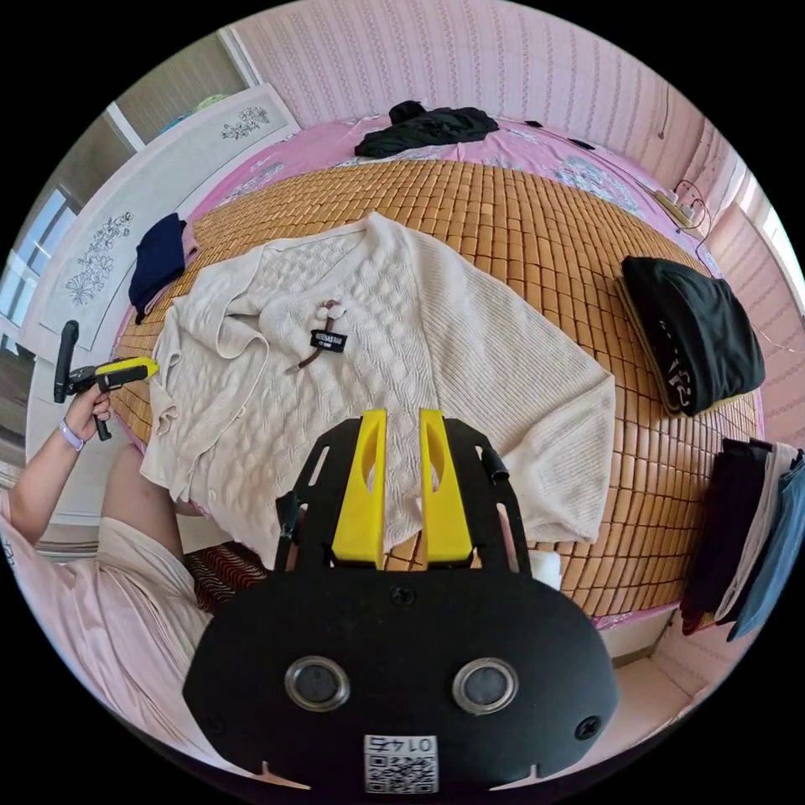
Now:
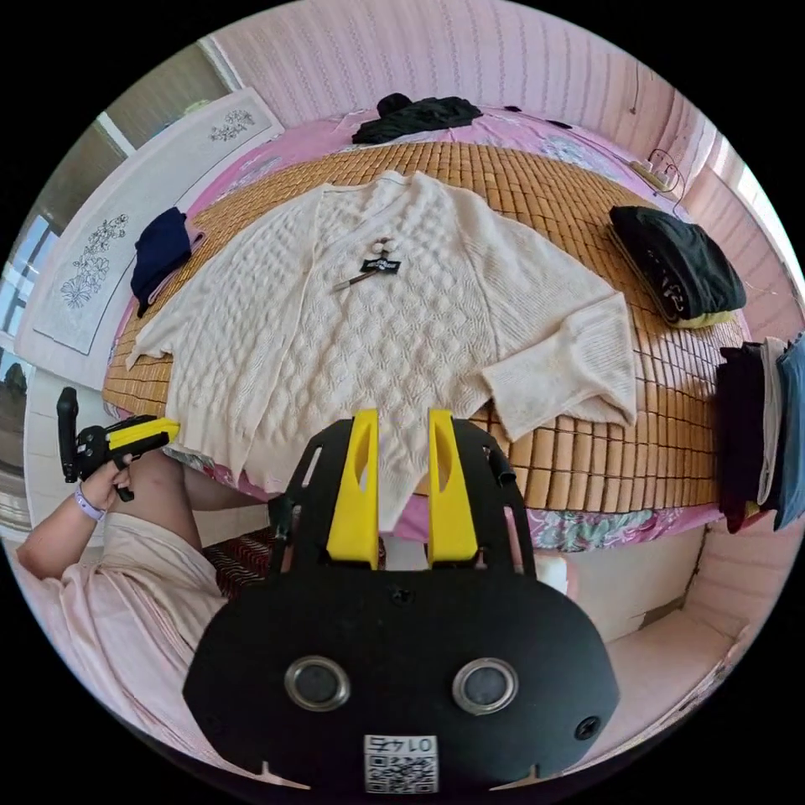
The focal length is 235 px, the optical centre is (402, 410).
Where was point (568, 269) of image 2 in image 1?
[552, 351]
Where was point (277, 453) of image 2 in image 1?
[237, 520]
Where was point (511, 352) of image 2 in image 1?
hidden
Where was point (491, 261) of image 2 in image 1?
[451, 344]
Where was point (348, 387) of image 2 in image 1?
[291, 479]
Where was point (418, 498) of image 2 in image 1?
hidden
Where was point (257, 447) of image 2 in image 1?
[221, 510]
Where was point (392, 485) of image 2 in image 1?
hidden
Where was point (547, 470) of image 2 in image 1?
hidden
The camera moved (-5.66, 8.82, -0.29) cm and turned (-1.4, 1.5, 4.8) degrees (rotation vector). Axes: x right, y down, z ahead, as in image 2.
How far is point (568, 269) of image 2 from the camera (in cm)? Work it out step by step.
Match in image 1: (552, 351)
Lens distortion: too large to triangulate
Depth ≈ 20.1 cm
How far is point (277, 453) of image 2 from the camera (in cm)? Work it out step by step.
Match in image 1: (237, 520)
Lens distortion: too large to triangulate
Depth ≈ 20.2 cm
